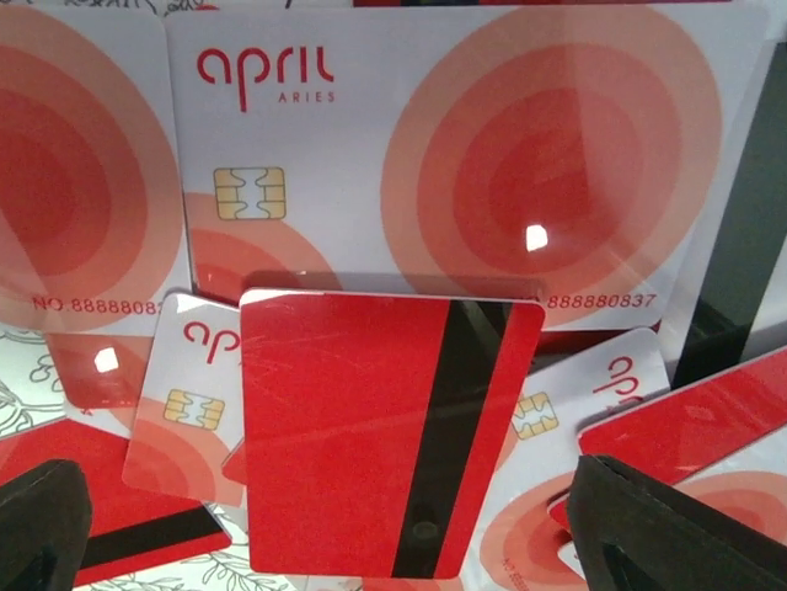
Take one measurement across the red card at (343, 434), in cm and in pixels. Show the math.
True size ≈ 5.4 cm
Edge pixels: (246, 430), (502, 442)
Apparent size = √((502 - 246)² + (442 - 430)²) = 256 px
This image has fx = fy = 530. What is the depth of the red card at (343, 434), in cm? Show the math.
Distance = focal length · true size / apparent size = 530 · 5.4 / 256 = 11.2 cm
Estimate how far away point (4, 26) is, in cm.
7.5
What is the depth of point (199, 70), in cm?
7.7
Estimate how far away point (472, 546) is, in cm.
13.4
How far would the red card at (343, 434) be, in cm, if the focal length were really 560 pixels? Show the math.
Distance = focal length · true size / apparent size = 560 · 5.4 / 256 = 11.8 cm
